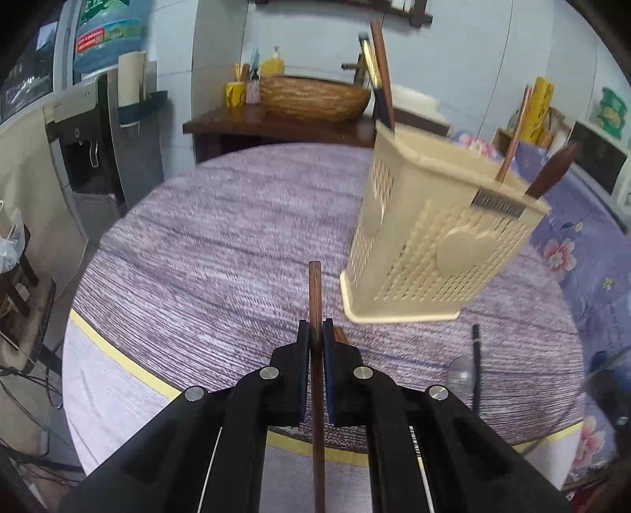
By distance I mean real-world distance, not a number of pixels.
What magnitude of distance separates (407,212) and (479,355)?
18.5 centimetres

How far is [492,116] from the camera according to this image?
775mm

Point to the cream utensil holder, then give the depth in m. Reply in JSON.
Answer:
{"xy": [430, 245], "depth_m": 0.143}

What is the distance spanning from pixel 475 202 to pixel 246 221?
24.8cm

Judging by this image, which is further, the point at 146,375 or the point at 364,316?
the point at 364,316

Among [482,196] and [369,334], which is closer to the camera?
[482,196]

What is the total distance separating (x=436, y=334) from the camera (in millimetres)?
212

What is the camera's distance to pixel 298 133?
0.61 m

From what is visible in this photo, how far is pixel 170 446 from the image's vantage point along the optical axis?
42 millimetres

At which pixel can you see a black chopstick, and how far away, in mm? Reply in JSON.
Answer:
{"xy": [476, 355], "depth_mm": 196}

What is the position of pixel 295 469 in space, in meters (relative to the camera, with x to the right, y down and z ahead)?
(-0.014, 0.140, 0.122)

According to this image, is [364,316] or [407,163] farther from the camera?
[364,316]

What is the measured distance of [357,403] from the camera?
0.07m

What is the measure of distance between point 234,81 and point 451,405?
3.873 ft

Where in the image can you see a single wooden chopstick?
(314,292)

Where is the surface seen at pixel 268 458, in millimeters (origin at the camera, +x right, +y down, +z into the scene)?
(-33, 133, 124)

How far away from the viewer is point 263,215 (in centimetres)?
29.8

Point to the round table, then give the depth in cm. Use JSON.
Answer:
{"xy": [205, 253], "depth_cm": 24.1}

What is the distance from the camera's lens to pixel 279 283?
0.23 m

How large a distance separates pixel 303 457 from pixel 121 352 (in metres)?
0.17

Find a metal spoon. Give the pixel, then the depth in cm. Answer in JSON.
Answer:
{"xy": [460, 375], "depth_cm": 18.2}

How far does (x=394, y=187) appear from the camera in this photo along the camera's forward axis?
123 mm
